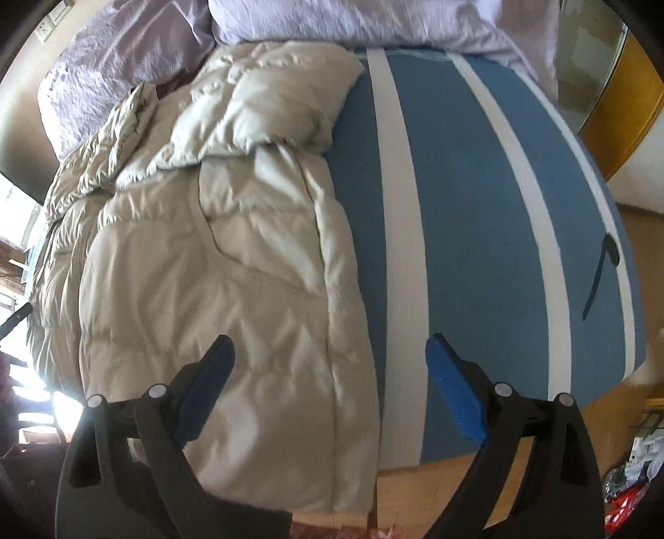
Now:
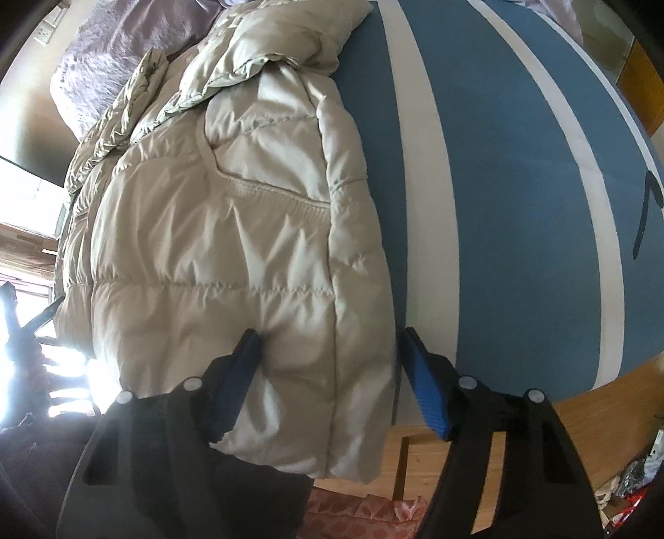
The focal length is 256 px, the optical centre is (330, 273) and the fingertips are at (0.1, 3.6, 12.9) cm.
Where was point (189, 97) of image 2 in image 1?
[183, 158]
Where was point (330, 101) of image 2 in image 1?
[328, 198]
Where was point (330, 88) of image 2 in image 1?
[325, 179]
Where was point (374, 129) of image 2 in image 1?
[362, 217]
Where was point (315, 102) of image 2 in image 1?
[313, 194]
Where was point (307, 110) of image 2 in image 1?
[305, 202]
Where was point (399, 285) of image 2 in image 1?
[380, 373]
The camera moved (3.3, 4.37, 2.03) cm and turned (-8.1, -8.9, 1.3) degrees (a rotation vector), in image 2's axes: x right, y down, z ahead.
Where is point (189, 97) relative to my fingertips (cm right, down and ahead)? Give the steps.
Same point in image 1: (183, 158)
Lens distortion: too large to triangulate
Depth ≈ 16.9 cm
Right of the camera ≈ -13.2 cm
Down from the camera ≈ -16.4 cm
From the fingertips = (right, down, depth) - fingertips = (-13.2, -16.4, 16.9) - (0.1, 3.6, 12.9) = (-13.3, -20.0, 4.0) cm
Between the fingers? no
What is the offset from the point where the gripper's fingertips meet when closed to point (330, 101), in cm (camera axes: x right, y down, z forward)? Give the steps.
Same point in image 1: (328, 198)
Lens distortion: too large to triangulate
Depth ≈ 14.3 cm
Right of the camera ≈ 0.0 cm
Down from the camera ≈ -11.5 cm
From the fingertips = (right, down, depth) - fingertips = (0.0, -11.5, 14.3) - (0.1, 3.6, 12.9) = (-0.1, -15.1, 1.4) cm
Between the fingers? no
